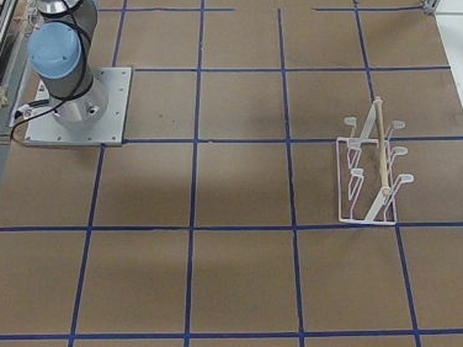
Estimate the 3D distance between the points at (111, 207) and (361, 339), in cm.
63.3
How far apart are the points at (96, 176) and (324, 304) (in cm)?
62.1
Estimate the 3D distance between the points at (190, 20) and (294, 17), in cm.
32.2
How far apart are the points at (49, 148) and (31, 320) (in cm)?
43.3
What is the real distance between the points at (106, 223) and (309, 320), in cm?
51.1
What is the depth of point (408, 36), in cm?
135.4
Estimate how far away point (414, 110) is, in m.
1.22
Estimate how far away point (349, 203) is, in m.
1.07
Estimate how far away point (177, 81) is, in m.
1.27
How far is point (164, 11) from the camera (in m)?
1.41
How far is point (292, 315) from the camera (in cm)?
96.4
